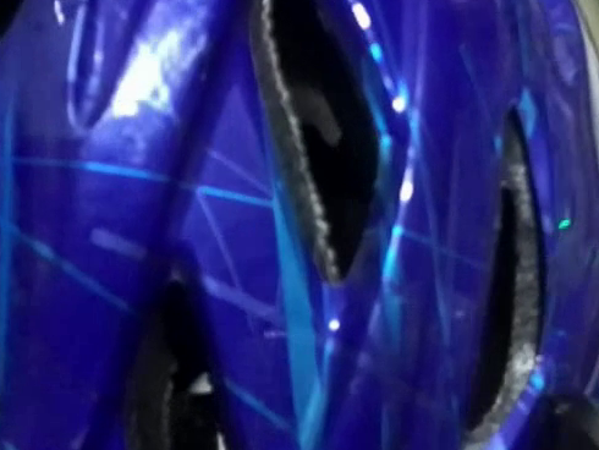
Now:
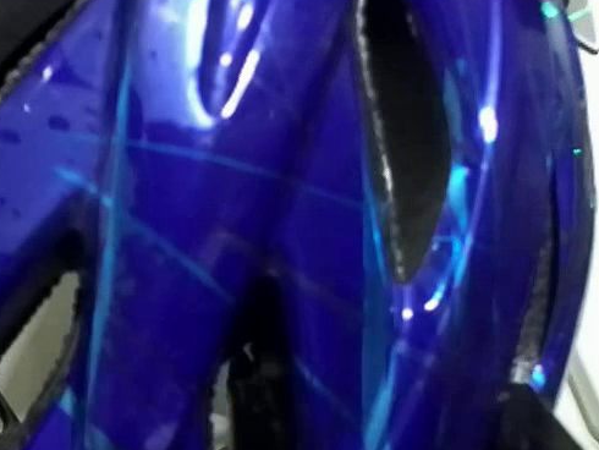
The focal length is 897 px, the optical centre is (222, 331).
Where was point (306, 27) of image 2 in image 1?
moved
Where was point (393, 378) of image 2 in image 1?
moved
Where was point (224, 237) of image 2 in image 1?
moved
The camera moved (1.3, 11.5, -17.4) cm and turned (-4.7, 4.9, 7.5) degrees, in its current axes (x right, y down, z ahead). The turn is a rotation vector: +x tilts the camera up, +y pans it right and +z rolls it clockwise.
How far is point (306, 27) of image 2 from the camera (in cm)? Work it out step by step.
Match in image 1: it moved, so can't triangulate
Depth by eye ≈ 12.6 cm
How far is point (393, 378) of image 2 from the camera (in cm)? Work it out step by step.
Match in image 1: it moved, so can't triangulate
Depth by eye ≈ 13.9 cm
